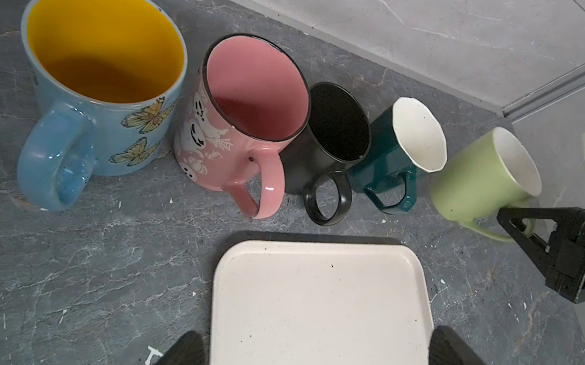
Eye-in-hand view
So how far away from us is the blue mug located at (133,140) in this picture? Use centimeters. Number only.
22.8
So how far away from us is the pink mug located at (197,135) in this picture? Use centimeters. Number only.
25.2
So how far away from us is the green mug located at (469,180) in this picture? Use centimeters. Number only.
35.7
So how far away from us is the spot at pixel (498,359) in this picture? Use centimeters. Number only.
44.2
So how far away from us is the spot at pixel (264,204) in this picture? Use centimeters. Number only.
23.2
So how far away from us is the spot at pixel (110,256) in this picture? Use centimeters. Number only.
26.7
